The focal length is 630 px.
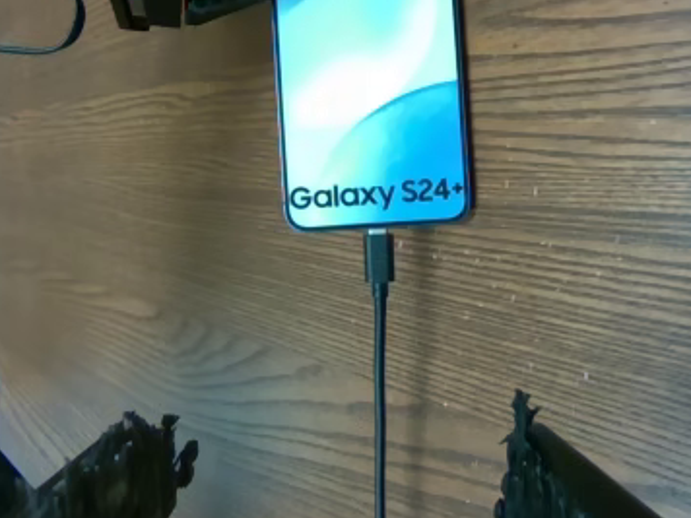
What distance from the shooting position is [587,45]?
0.713ft

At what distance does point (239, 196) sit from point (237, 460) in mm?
167

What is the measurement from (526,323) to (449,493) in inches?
3.52

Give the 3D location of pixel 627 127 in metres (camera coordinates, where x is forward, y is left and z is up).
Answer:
(0.210, -0.096, 0.045)

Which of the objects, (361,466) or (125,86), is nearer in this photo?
(361,466)

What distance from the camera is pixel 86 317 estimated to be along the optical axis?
0.57 meters

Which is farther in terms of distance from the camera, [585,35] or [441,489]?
[441,489]

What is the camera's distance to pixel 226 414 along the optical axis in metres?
0.41

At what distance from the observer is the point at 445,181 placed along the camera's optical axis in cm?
25.7

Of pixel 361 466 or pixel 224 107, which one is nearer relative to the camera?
pixel 361 466

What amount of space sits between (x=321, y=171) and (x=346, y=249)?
0.05 m

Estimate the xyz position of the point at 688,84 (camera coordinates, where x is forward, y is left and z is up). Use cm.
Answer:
(19.5, -10.9, 5.5)

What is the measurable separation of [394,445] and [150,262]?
25.3 centimetres

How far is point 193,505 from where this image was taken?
1.482ft

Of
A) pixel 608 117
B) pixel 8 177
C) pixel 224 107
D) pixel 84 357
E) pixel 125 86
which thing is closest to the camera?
pixel 608 117

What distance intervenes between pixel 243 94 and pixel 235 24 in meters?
0.04

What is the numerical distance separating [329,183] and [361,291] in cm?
6.0

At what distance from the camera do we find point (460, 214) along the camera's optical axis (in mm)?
257

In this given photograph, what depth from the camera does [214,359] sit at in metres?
0.42

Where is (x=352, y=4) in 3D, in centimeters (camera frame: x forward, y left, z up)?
(26.7, -0.3, 11.0)

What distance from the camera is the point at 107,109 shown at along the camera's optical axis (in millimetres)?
511

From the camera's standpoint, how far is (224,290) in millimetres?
402

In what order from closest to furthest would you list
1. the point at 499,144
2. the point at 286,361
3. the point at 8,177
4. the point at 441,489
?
the point at 499,144
the point at 441,489
the point at 286,361
the point at 8,177
